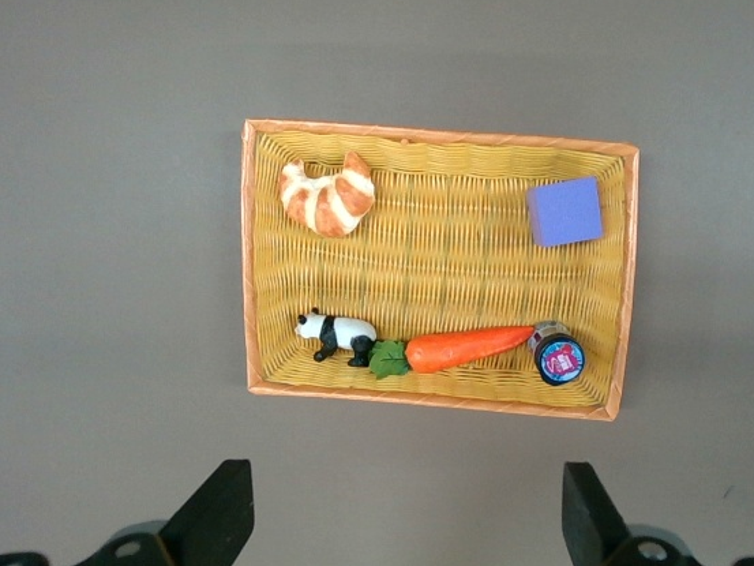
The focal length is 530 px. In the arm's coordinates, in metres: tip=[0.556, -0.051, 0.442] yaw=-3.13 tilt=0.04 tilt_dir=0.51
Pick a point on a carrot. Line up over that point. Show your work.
Carrot: pixel (431, 352)
Spot straight below the gripper: (444, 307)
Offset right in the image ≈ -0.015 m
Offset up in the image ≈ -0.046 m
Image right, in the arm's axes = (cos(yaw), sin(yaw)) = (cos(-3.13), sin(-3.13)) = (-1.000, -0.012)
Image up, in the arm's axes = (-sin(yaw), cos(yaw)) = (0.012, -1.000)
Move = offset right · image right + offset up · image up = -0.015 · (-1.000, -0.012) + (-0.046) · (0.012, -1.000) = (0.014, 0.046) m
Goal = tip + move = (0.556, -0.051) + (0.014, 0.046) = (0.570, -0.005) m
Distance to move = √(0.014² + 0.046²) = 0.048 m
Lined up before moving (within 0.02 m)? 0.048 ≥ 0.02, so no
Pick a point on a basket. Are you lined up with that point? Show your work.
Basket: pixel (443, 257)
Spot straight below the gripper: (444, 307)
Offset right in the image ≈ 0.001 m
Offset up in the image ≈ 0.057 m
Image right, in the arm's axes = (cos(yaw), sin(yaw)) = (cos(-3.13), sin(-3.13)) = (-1.000, -0.012)
Image up, in the arm's axes = (-sin(yaw), cos(yaw)) = (0.012, -1.000)
Move = offset right · image right + offset up · image up = 0.001 · (-1.000, -0.012) + 0.057 · (0.012, -1.000) = (0.000, -0.057) m
Goal = tip + move = (0.556, -0.051) + (0.000, -0.057) = (0.556, -0.108) m
Distance to move = √(0.000² + (-0.057)²) = 0.057 m
Lined up (within 0.02 m)? 0.057 ≥ 0.02, so no
